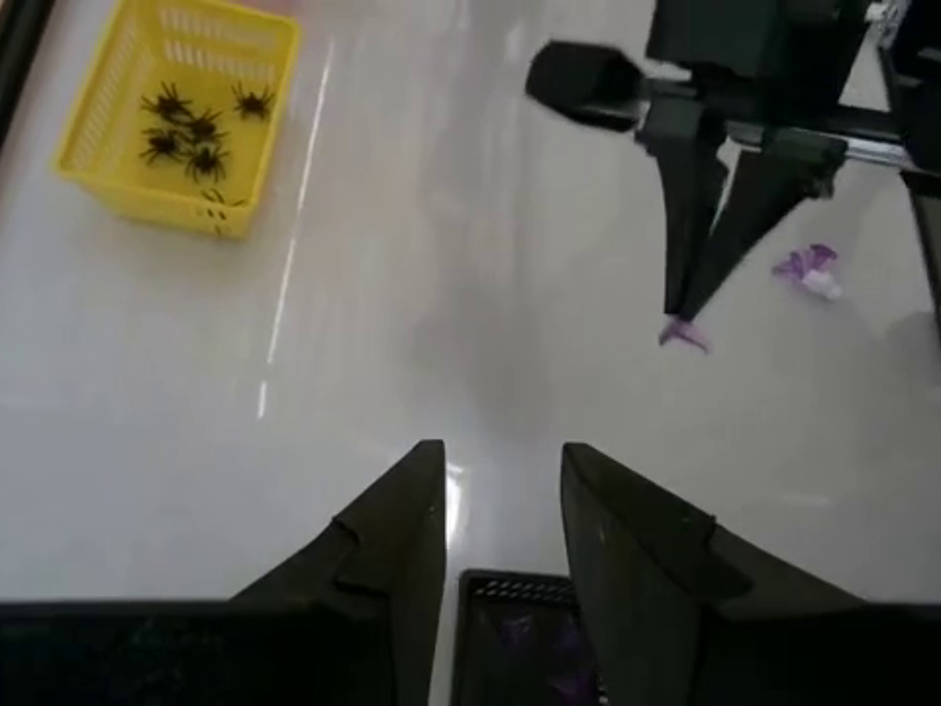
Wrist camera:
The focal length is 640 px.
the yellow basket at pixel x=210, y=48 camera depth (mm): 438
the yellow basket left/right from fingers (mm; positive means left): 177
